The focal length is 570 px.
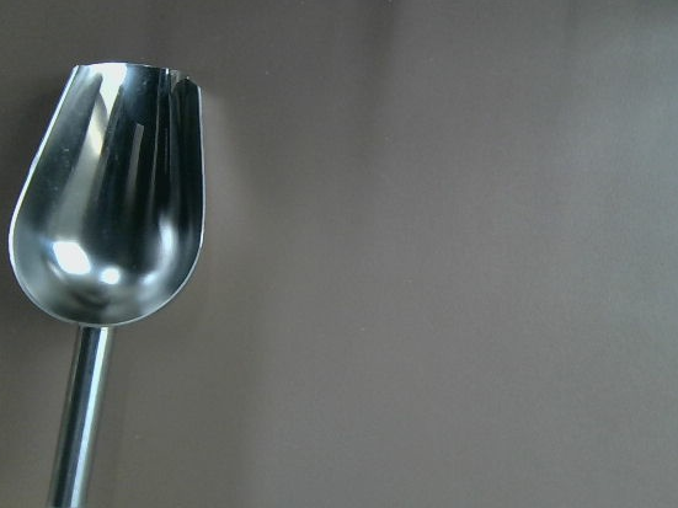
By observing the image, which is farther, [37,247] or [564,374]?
[564,374]

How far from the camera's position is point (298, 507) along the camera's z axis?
1.126ft

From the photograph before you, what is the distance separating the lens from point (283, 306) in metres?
0.335

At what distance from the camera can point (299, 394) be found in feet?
1.110

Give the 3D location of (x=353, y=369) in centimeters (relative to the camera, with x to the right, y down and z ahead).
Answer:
(0.9, 6.8, 33.7)

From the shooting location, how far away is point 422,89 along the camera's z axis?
32.6 centimetres

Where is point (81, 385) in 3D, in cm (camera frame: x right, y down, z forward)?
(-14.7, 7.5, 33.2)

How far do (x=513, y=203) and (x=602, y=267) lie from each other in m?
0.065

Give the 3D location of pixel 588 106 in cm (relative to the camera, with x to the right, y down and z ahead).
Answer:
(14.6, -8.6, 32.7)

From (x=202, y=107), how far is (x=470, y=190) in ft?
0.532

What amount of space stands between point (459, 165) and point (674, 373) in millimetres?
181

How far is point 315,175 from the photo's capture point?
1.082 ft

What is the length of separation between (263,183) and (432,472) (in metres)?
0.199

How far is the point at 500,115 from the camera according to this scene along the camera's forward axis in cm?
32.7

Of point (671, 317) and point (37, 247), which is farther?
point (671, 317)

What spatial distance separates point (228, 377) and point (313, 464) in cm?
7.3

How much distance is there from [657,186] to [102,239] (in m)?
0.317

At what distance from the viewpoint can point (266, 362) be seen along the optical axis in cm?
33.7

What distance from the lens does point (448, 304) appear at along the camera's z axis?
33.5 centimetres

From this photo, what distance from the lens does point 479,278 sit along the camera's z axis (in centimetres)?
33.3
